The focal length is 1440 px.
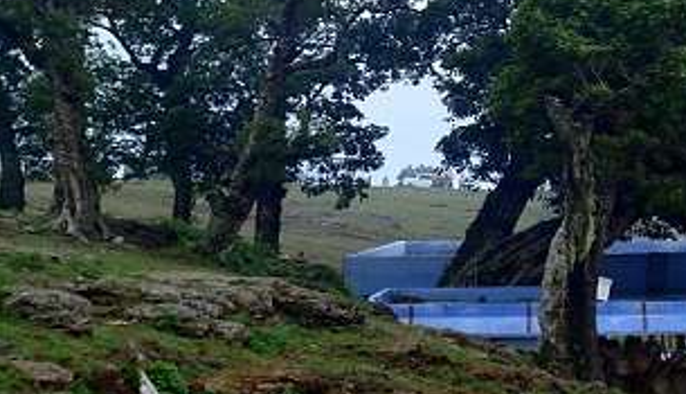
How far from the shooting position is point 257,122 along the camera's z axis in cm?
3257

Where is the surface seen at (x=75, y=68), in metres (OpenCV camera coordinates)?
(-5.66, -2.72, 30.48)

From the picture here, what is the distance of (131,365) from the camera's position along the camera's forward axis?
659 inches

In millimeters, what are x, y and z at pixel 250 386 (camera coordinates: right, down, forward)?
(-1098, 2251, 17317)

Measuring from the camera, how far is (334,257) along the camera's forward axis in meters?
60.1

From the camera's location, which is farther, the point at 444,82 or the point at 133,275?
the point at 444,82

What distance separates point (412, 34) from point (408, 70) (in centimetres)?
135

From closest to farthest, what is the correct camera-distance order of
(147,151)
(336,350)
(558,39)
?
(336,350)
(558,39)
(147,151)

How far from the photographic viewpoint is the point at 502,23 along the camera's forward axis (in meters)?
36.0

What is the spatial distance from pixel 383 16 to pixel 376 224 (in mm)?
39571

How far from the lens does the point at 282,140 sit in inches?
1318

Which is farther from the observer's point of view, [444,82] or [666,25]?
[444,82]

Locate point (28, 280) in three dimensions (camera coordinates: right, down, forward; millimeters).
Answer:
(-4671, 1228, 21561)

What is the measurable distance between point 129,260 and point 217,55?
10.4 metres

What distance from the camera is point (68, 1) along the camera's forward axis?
1266 inches

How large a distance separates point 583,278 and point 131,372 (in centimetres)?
1355

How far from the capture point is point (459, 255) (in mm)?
39857

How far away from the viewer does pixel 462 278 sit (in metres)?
39.2

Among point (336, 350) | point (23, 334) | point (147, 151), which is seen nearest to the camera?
point (23, 334)

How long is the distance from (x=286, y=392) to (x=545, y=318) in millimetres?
11618

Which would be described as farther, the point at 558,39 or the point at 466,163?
the point at 466,163

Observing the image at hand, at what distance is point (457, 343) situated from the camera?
24.6 meters

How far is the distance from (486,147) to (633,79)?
444 inches
